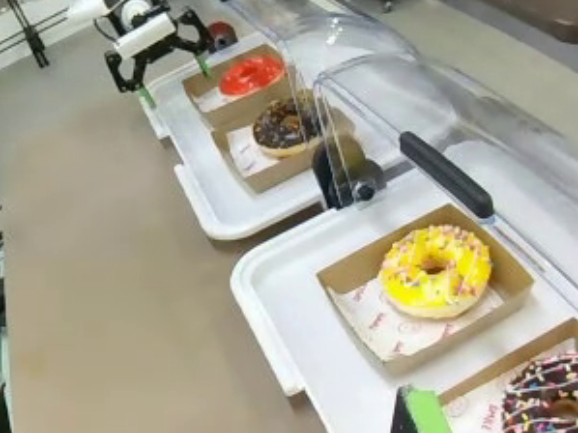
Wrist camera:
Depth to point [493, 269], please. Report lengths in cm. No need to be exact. approx. 58 cm
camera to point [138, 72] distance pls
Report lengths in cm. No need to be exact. approx. 89 cm
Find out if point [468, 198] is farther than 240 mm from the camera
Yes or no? yes
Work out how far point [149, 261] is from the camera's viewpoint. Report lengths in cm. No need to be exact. approx. 76 cm
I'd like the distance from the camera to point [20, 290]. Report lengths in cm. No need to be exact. approx. 79 cm
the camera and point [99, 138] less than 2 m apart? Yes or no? yes
